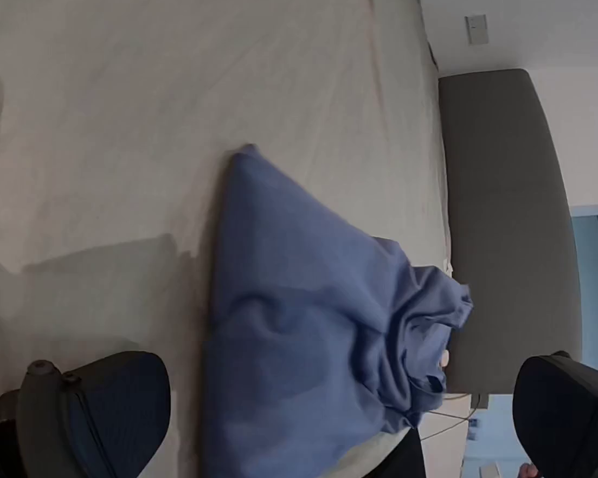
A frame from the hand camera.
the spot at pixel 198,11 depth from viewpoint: 10.4 centimeters
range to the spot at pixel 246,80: 13.6 centimeters
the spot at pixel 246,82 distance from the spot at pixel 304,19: 9.3 centimeters
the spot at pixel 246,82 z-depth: 13.6 centimeters
